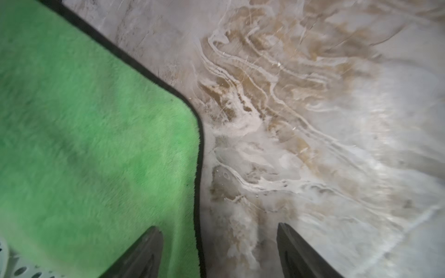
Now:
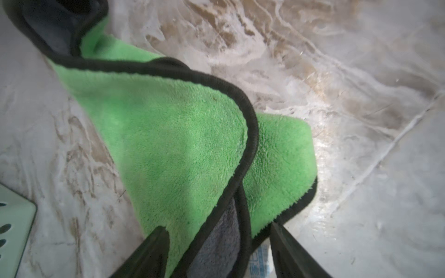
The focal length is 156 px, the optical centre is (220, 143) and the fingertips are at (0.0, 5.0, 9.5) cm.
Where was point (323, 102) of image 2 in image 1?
[317, 178]
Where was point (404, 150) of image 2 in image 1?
[417, 244]
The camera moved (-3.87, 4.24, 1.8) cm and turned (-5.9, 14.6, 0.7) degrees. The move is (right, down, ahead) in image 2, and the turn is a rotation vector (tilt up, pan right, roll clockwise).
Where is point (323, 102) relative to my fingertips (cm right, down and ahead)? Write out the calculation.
In image 1: (317, 178)
Lens distortion: small, but non-square pixels can throw off triangulation
Depth by eye ≈ 12.4 cm
Right of the camera ≈ 8.3 cm
Down from the camera ≈ -3.1 cm
Offset = (right, down, depth) - fingertips = (8.3, -3.1, 12.4) - (0.0, 5.0, 9.5) = (8.3, -8.1, 2.9) cm
Would the fingertips close on that exact spot? no
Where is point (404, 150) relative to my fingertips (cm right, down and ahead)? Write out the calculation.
In image 1: (417, 244)
Lens distortion: small
Corrected for the turn = (417, 244) rotated by (5.9, -14.6, -0.7) degrees = (332, 202)
Disparity in x = 332 - 404 = -72 px
Pixels from centre = 332 - 220 = 112 px
Depth = (focal length * move right - pixels from centre * move ahead) / disparity = (156 * (-3.87) - 112 * 1.8) / (-72) = (-603.72 - 201.6) / (-72) = -805.32 / (-72) = 11.2 cm
Right of the camera = (x - centre x) * depth / focal length = (404 - 220) * 11.2 / 156 = 13.2 cm
Down from the camera = (y - centre y) * depth / focal length = (150 - 143) * 11.2 / 156 = 0.5 cm
Offset = (right, down, depth) - fingertips = (13.2, 0.5, 11.2) - (0.0, 5.0, 9.5) = (13.2, -4.5, 1.7) cm
Would the fingertips close on that exact spot? no
